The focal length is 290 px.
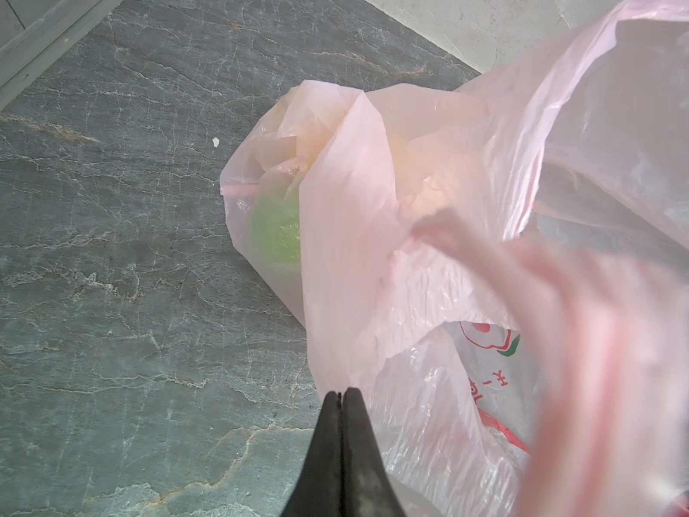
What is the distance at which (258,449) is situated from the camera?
21.8 centimetres

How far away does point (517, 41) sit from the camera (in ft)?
1.444

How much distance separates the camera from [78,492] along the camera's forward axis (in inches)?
7.19

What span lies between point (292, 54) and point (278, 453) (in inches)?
15.37

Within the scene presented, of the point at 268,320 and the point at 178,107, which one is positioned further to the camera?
the point at 178,107

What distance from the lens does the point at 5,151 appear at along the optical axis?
220mm

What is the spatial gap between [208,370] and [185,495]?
0.236 feet

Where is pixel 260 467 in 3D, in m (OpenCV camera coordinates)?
(-0.061, 0.141, 0.216)

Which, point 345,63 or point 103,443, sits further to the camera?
point 345,63

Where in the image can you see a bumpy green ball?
[278,229]

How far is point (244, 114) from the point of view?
29.8 cm

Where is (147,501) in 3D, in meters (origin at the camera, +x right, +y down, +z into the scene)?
(-0.126, 0.145, 0.191)

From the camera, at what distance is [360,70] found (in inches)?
14.77

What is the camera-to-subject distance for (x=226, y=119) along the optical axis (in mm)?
289

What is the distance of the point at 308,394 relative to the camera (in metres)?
0.240

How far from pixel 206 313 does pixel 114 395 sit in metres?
0.074

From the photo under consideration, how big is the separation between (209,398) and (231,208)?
14.6cm

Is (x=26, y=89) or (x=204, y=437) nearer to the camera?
(x=204, y=437)
